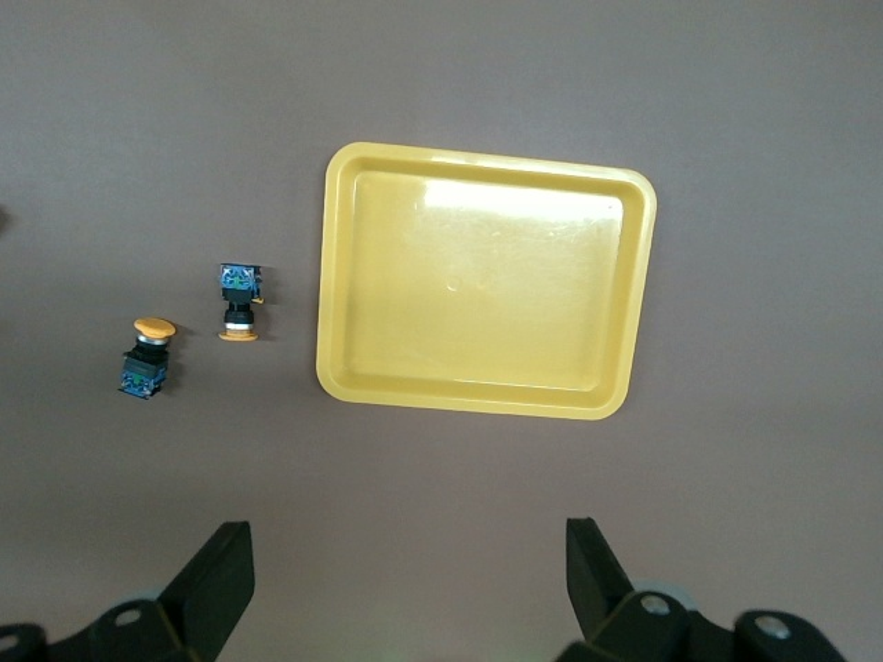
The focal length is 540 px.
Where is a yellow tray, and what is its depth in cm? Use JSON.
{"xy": [483, 290], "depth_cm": 57.5}
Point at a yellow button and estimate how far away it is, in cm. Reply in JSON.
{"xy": [152, 327], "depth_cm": 54.5}
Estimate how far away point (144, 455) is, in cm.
60.0
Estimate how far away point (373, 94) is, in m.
0.536
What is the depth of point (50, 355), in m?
0.576
